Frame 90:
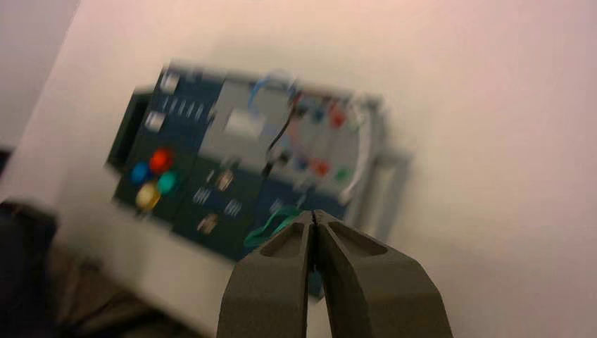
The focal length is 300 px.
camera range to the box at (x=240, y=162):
36 cm
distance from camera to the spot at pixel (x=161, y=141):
40 cm
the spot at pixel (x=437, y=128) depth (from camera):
38 cm
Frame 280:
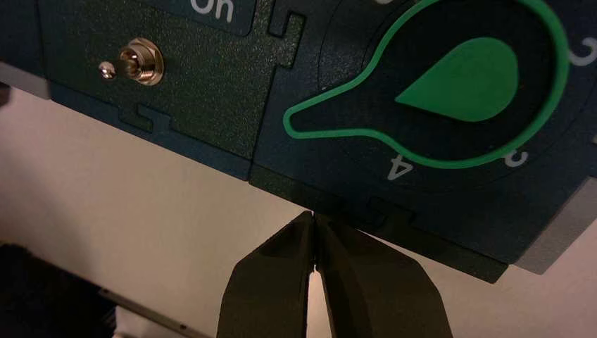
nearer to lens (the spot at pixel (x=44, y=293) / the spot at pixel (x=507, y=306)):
the spot at pixel (x=507, y=306)
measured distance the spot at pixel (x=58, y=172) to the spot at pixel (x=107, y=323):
31 cm
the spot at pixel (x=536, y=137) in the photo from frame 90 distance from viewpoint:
34 cm
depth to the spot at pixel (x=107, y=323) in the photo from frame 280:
46 cm
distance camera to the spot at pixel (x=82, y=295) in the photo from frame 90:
49 cm
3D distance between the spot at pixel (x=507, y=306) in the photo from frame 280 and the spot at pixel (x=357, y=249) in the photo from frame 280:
19 cm
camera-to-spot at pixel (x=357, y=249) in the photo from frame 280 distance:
9 cm
